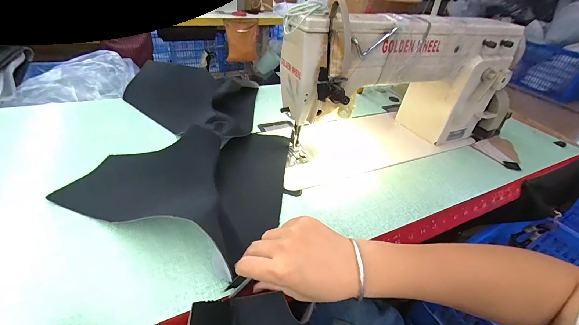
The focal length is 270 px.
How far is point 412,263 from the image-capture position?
0.267m

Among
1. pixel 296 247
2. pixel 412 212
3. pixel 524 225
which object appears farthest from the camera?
pixel 524 225

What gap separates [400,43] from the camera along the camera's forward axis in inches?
15.75

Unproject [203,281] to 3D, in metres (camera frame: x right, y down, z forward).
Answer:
(-0.092, 0.127, 0.293)

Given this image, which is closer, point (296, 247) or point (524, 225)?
point (296, 247)

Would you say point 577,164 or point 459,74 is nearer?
point 459,74

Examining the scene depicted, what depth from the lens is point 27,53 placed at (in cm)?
89.7

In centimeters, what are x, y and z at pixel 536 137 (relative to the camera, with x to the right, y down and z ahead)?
(57.2, -5.9, 63.4)

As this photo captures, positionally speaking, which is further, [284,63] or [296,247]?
[284,63]

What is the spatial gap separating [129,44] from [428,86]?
1.254m

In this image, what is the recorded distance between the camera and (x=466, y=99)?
20.14 inches

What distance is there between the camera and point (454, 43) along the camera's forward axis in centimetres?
43.9

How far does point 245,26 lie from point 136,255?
1260mm

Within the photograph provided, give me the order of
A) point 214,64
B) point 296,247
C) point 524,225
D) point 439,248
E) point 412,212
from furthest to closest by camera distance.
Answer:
point 214,64, point 524,225, point 412,212, point 439,248, point 296,247

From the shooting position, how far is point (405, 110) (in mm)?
609

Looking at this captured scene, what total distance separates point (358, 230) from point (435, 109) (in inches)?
13.02

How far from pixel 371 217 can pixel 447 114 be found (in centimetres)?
28.7

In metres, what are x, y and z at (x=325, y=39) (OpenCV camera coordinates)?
(0.047, -0.162, 0.358)

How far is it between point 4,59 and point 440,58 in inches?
46.40

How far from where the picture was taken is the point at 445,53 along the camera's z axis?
0.443 meters

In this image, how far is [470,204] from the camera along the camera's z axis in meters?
0.451

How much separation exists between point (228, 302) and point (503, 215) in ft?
2.029

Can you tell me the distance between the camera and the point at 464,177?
1.624ft
